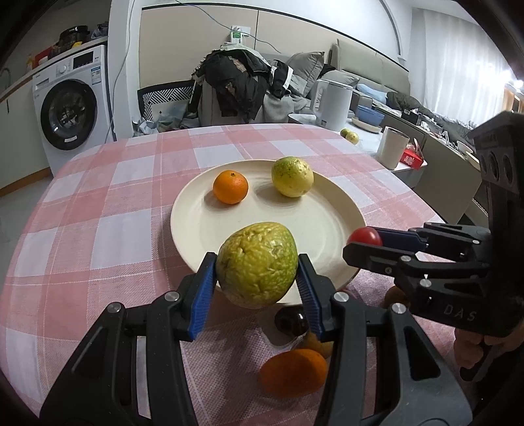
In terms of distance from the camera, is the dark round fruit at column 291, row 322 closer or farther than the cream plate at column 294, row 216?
closer
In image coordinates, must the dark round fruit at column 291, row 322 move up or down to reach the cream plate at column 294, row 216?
up
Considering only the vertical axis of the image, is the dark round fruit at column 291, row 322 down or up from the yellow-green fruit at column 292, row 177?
down
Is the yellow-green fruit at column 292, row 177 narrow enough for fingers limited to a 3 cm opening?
No
